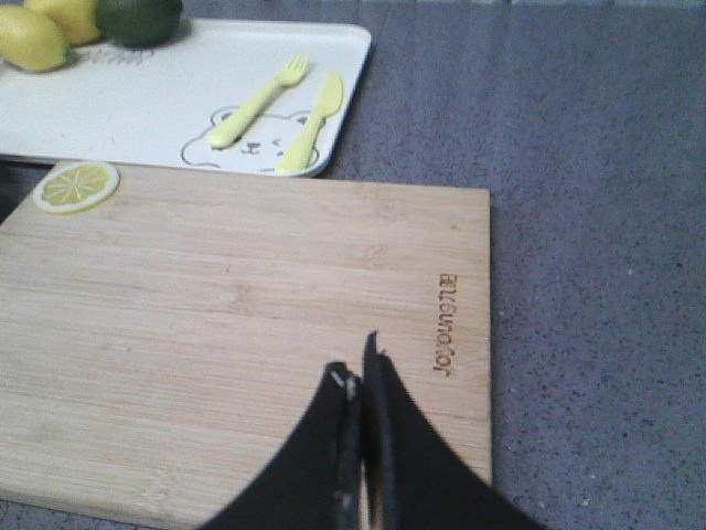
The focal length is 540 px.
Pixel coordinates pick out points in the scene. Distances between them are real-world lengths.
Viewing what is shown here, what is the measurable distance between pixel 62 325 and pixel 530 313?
26.8cm

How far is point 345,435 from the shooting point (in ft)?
0.274

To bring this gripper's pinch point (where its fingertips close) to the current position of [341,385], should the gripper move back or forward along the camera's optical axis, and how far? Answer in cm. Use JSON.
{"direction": "back", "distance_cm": 1.7}

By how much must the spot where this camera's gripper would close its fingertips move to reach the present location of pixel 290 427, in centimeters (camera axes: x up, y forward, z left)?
(-5.1, 14.0, 3.1)

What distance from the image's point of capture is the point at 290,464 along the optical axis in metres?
0.076

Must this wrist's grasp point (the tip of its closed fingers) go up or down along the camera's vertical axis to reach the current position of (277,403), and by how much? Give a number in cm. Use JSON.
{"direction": "down", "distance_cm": 4.2}

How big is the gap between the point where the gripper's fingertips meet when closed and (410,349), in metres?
0.171

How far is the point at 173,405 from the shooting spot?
26.9 cm

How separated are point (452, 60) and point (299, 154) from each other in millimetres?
222

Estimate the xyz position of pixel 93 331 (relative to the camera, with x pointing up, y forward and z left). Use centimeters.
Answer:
(-4.4, 30.5, 14.3)

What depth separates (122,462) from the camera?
0.250 m

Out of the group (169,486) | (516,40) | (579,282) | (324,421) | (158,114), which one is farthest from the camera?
(516,40)

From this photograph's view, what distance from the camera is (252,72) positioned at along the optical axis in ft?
1.797

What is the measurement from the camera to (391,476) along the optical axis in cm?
7.2

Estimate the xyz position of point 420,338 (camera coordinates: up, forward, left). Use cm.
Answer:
(-4.6, 28.8, -3.8)

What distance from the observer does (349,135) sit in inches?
18.29

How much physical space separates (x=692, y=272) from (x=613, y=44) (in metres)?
0.325

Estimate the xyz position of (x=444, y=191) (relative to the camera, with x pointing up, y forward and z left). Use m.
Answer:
(0.042, 0.377, -0.066)

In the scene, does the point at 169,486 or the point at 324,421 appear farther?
the point at 169,486

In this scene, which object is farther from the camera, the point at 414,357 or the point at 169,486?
the point at 414,357

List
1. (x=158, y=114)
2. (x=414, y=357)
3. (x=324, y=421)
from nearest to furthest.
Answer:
1. (x=324, y=421)
2. (x=414, y=357)
3. (x=158, y=114)

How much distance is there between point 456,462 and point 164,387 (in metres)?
0.231

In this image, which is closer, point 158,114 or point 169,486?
point 169,486

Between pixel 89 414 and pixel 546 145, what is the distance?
1.225ft

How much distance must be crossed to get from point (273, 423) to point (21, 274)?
0.197m

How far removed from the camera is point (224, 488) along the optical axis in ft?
0.782

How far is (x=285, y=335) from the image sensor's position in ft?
0.970
